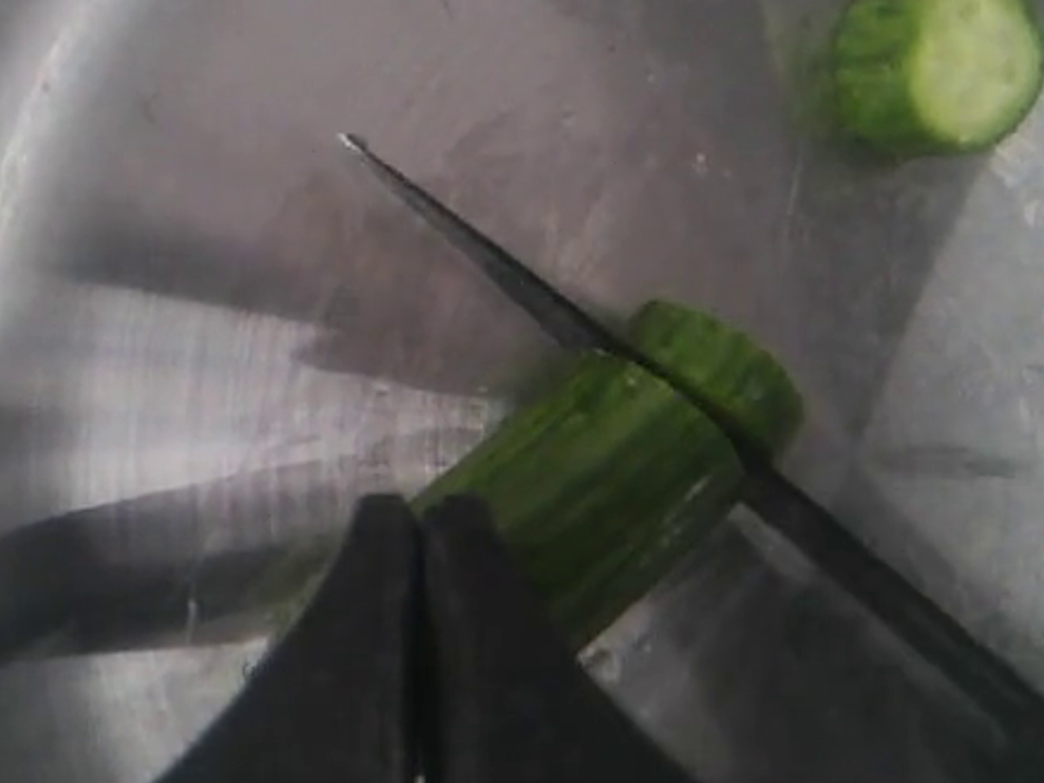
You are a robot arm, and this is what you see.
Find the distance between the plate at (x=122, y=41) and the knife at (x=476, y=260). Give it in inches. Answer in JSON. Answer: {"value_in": 2.1}
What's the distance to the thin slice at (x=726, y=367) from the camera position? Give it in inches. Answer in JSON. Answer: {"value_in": 5.3}
